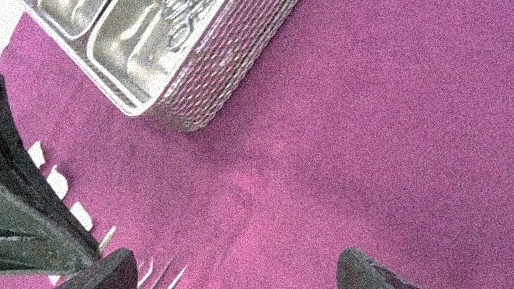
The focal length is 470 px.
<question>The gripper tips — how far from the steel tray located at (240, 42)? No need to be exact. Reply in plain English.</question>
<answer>Estimated at 25 cm.</answer>
